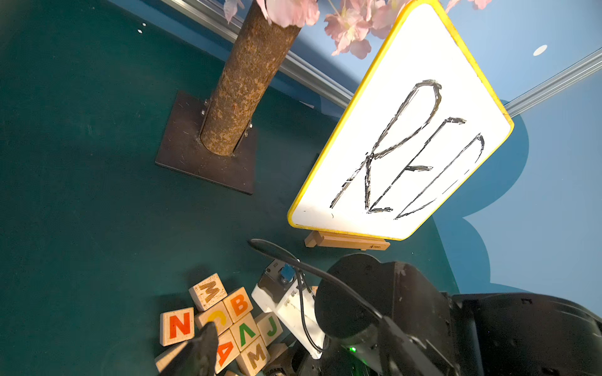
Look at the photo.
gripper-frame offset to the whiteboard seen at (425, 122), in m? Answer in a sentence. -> Shift 0.172 meters to the right, 0.053 meters up and 0.236 meters forward.
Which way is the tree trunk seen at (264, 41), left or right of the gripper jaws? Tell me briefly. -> Left for the tree trunk.
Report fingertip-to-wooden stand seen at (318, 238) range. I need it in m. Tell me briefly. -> 0.254 meters, roughly.
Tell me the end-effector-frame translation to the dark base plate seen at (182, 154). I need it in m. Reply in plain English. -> Estimate: 0.166 meters to the left, 0.010 meters up and 0.243 meters forward.
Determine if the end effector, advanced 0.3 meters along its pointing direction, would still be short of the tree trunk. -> no
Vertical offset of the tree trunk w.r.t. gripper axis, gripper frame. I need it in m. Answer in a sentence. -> You need 0.129 meters up.
